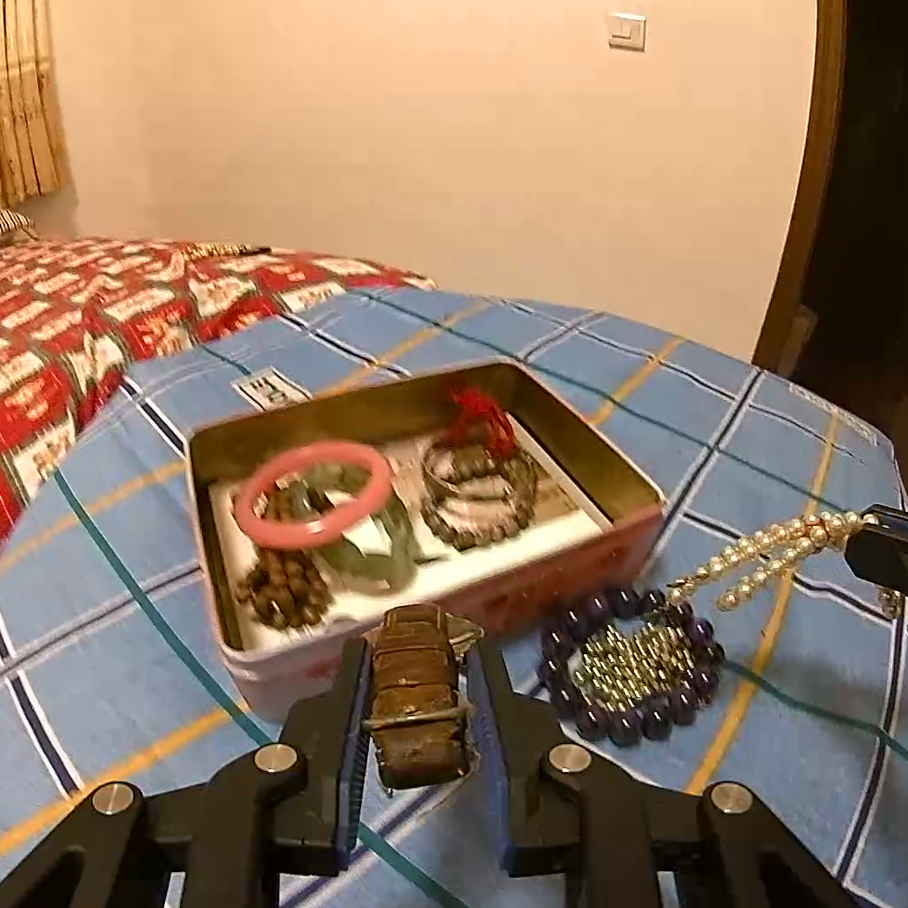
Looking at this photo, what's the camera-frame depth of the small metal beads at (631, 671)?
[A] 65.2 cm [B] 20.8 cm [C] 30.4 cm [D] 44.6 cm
B
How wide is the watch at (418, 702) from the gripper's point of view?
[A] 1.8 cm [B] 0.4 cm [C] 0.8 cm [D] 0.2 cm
A
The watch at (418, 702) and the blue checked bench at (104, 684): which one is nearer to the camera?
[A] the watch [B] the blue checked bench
A
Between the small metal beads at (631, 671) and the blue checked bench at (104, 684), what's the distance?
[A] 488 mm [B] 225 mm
B
